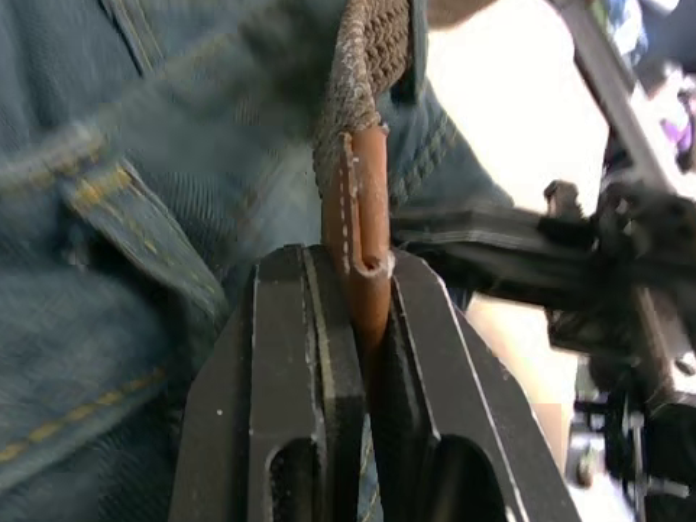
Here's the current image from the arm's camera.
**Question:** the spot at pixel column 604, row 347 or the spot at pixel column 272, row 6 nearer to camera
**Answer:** the spot at pixel column 272, row 6

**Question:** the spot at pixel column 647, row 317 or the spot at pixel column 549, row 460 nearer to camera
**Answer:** the spot at pixel column 549, row 460

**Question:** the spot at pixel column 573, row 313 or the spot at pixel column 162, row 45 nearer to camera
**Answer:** the spot at pixel column 162, row 45

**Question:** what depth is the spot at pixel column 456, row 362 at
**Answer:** roughly 0.066 m

